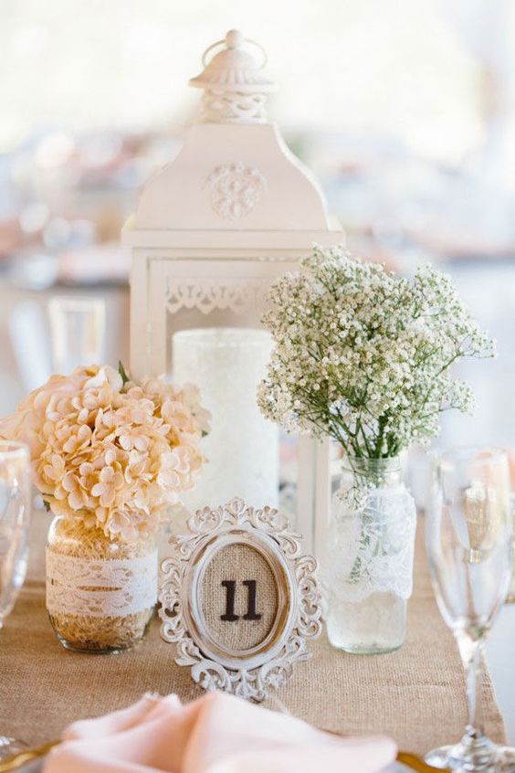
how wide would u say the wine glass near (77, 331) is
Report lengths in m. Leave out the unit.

0.05

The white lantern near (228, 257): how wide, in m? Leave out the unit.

0.16

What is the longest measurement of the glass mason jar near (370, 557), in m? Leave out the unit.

0.14

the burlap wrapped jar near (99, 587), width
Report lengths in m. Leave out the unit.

0.08

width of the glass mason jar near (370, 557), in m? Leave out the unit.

0.06

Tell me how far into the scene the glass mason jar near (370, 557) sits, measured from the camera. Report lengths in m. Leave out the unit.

1.24

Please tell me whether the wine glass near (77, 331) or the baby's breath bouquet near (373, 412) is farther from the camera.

wine glass

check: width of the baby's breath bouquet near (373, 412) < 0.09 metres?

no

